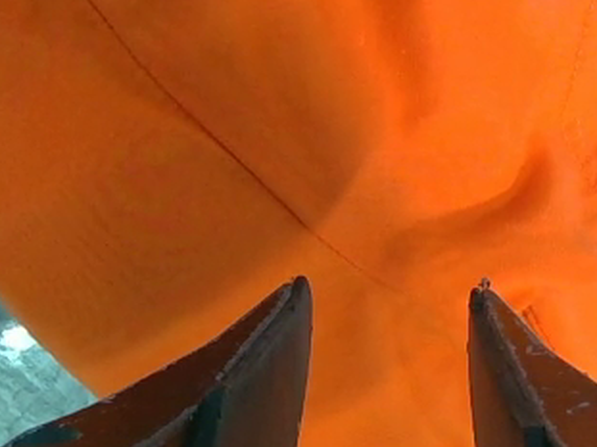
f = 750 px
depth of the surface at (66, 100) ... 151 mm.
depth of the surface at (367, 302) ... 196 mm.
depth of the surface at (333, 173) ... 180 mm.
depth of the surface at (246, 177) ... 171 mm.
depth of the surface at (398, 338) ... 205 mm.
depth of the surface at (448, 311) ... 206 mm.
